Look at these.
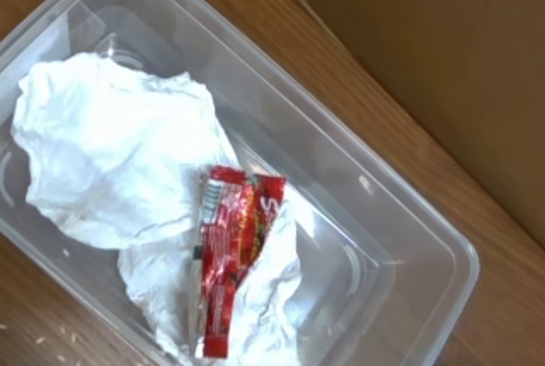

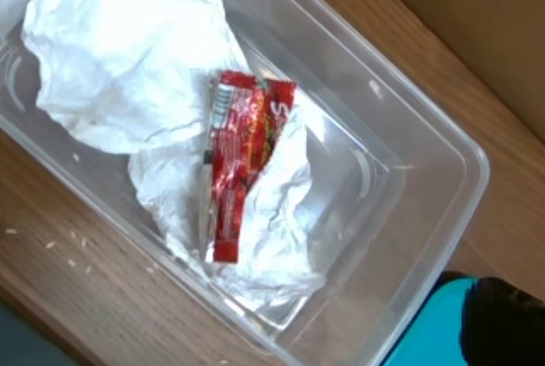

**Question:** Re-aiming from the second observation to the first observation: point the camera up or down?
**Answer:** up

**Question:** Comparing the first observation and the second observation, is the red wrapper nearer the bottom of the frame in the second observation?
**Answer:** no

